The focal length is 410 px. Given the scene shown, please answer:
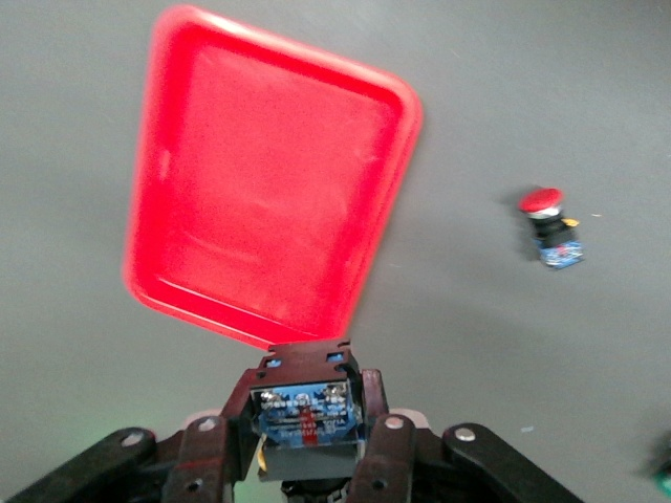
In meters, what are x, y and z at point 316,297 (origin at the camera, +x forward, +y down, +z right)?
(0.482, 0.049, -0.027)

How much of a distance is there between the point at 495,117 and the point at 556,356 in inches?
11.11

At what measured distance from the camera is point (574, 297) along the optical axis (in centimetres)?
44.5

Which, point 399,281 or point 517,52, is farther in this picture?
point 399,281

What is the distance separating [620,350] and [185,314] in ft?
1.672

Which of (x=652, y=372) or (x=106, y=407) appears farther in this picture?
(x=106, y=407)

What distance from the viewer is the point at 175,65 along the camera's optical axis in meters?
0.404

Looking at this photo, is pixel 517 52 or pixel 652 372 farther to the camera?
pixel 652 372

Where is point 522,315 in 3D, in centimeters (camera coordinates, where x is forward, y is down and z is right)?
(46.0, 6.8, 20.9)

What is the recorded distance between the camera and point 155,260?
1.595 ft

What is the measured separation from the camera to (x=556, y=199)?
1.276 feet

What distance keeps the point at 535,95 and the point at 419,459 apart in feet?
1.258

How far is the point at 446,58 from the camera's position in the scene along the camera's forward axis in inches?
15.08

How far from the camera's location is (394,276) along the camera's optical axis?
18.26 inches

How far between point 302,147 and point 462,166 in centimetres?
16.7

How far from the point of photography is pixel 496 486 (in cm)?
9.0

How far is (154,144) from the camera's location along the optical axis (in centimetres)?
43.2
